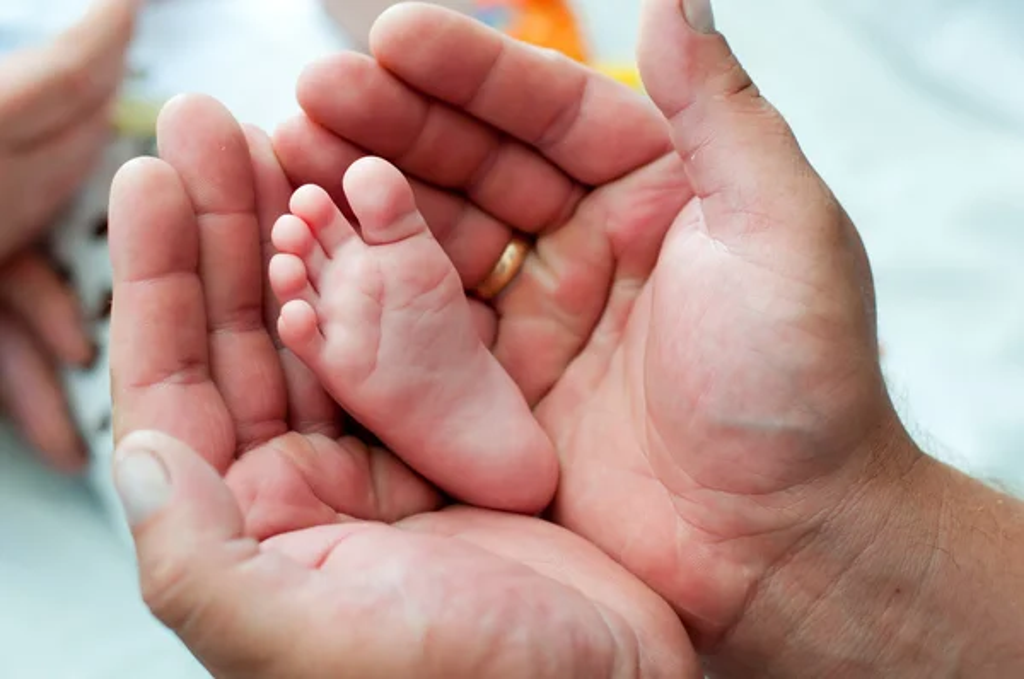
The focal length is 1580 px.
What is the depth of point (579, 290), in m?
0.32
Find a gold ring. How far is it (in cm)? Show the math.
Position in the image: (504, 270)
Edges: (483, 299), (524, 239)
Span in pixels = √((524 − 483)² + (299 − 239)²) = 73 px
Actual span ≈ 1.5 cm
Distance = focal length × actual span ÷ span in pixels = 1580 × 1.5 ÷ 73 = 32.5 cm
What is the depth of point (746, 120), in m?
0.28
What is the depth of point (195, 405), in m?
0.28
